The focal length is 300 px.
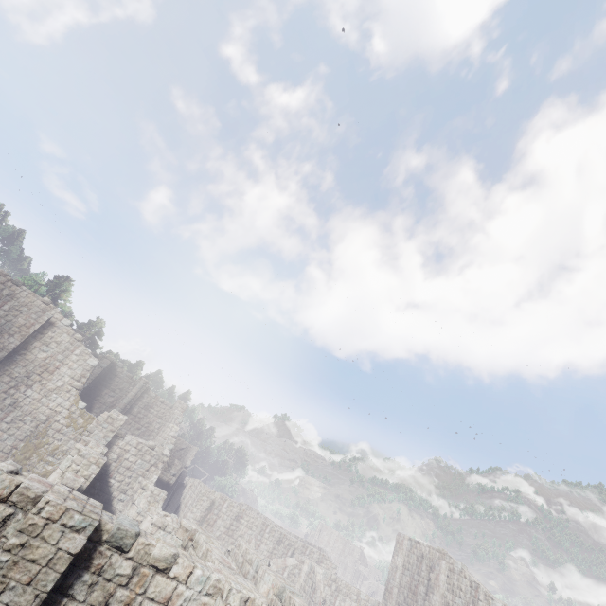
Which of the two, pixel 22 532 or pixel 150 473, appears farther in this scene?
pixel 150 473

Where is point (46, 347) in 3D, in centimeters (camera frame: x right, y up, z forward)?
(-1955, -336, 2312)

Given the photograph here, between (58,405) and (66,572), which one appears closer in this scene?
(66,572)

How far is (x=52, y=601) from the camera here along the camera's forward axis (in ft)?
21.1

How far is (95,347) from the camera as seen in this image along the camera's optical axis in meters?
72.8

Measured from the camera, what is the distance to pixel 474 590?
24.0 m

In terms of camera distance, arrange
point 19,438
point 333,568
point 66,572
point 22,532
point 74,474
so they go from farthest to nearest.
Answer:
point 333,568 → point 19,438 → point 74,474 → point 66,572 → point 22,532

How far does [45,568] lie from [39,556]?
0.94 feet

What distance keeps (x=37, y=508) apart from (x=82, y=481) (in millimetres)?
9664

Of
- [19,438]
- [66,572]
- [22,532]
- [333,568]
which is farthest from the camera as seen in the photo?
[333,568]

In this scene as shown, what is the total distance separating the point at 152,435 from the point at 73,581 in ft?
96.3

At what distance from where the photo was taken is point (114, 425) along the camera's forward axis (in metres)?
23.6

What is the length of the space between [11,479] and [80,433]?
19923 mm

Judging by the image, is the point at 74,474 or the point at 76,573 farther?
the point at 74,474

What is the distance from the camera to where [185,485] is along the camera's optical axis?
3344 cm

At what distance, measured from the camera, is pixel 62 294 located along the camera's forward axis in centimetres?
5809

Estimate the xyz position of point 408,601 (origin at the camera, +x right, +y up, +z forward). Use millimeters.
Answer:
(9571, -27082, 27469)

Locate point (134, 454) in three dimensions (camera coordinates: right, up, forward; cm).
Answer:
(-1331, -1204, 2400)

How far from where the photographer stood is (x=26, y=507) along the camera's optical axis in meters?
6.61

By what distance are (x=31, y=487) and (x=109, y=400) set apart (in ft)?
96.8

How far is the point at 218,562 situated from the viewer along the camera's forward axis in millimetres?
9336

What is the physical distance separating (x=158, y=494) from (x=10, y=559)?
16653mm

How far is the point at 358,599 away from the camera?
2731 centimetres
